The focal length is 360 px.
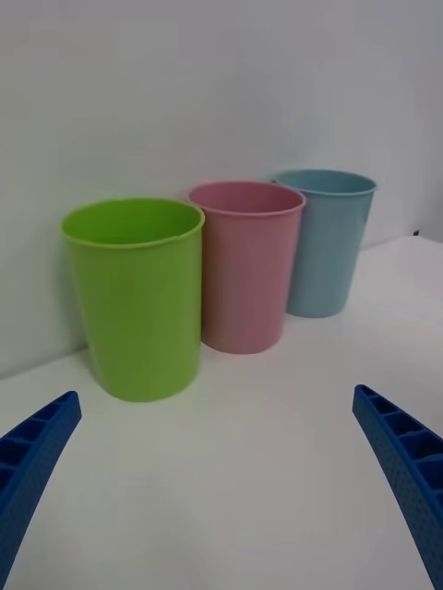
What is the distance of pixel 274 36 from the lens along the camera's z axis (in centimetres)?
51.0

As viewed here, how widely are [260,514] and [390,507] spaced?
12.8cm

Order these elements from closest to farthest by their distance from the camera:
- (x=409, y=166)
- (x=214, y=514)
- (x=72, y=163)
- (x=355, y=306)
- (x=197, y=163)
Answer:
(x=214, y=514)
(x=72, y=163)
(x=197, y=163)
(x=355, y=306)
(x=409, y=166)

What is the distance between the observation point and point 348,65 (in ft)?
1.977

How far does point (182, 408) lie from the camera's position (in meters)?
0.463

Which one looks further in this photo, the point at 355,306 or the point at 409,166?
the point at 409,166

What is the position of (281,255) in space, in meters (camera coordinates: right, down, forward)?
(0.081, -0.055, 0.481)

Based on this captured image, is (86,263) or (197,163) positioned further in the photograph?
(197,163)

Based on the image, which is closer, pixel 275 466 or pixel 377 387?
pixel 275 466

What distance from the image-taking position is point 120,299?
38.7 centimetres

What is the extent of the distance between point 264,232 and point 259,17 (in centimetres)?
30.1

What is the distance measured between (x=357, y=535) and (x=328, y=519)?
0.027 metres

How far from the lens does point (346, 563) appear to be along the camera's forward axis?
0.309 m

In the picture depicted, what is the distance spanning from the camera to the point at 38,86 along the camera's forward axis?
1.270 feet

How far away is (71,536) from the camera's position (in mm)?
328

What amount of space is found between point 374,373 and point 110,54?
530mm

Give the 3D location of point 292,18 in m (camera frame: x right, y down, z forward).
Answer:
(0.103, -0.397, 0.512)

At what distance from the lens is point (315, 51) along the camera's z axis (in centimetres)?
55.6

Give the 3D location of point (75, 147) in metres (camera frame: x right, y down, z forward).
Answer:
(-0.174, -0.181, 0.434)

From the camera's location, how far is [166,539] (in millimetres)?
326

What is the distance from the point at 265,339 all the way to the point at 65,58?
17.03 inches

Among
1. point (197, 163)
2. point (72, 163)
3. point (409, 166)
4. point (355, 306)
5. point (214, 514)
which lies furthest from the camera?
point (409, 166)

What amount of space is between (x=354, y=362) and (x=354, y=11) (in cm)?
54.5
